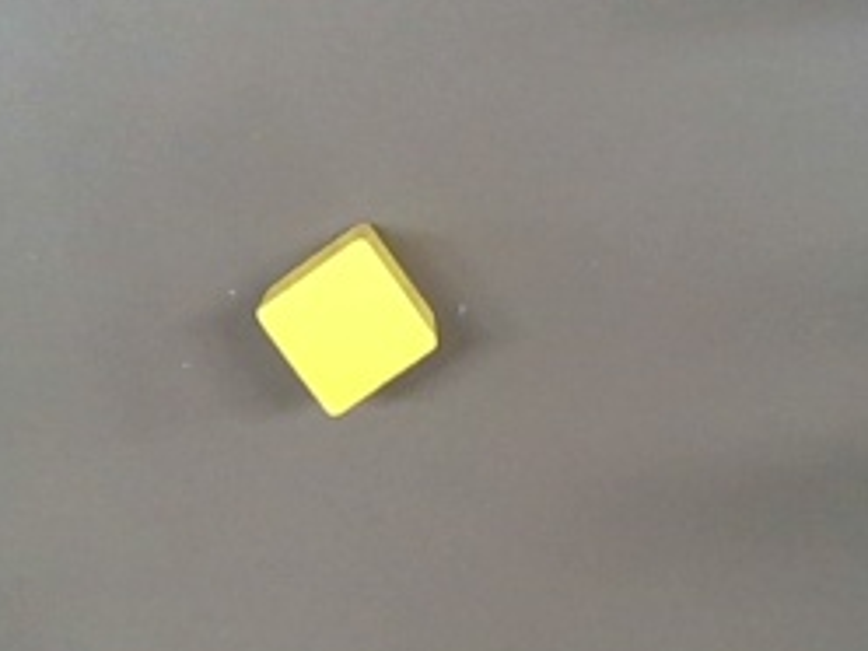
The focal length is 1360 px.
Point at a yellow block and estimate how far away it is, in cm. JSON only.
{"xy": [351, 327], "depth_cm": 48.8}
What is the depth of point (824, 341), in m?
0.542
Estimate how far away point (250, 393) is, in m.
0.550
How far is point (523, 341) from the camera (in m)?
0.544
